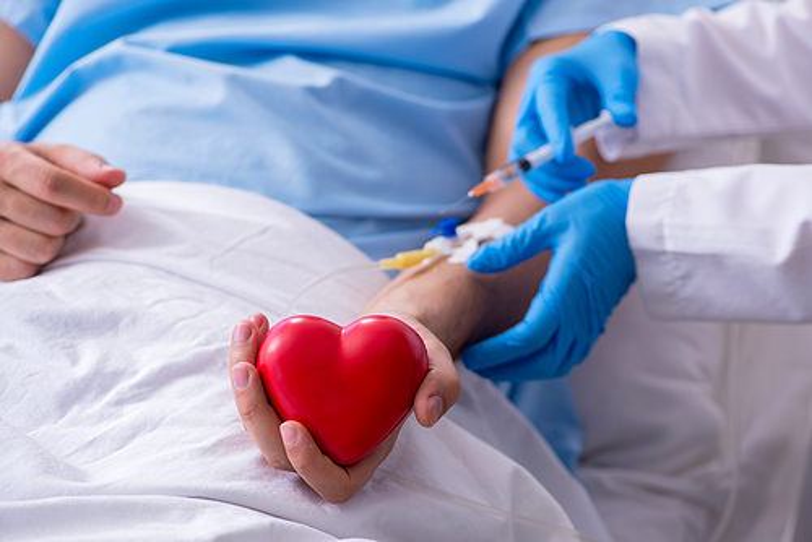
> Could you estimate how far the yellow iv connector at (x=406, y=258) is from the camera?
56.0 cm
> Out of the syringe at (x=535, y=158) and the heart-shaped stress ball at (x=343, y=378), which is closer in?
the heart-shaped stress ball
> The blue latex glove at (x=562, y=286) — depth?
54.9 cm
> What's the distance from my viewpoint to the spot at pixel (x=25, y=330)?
48.5 cm
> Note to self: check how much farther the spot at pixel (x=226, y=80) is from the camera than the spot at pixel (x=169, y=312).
14.3 cm
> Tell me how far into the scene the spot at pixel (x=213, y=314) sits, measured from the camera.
50.3 cm
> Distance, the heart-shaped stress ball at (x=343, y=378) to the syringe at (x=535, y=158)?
25.1 cm
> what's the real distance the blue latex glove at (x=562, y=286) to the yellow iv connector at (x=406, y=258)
10.0 cm
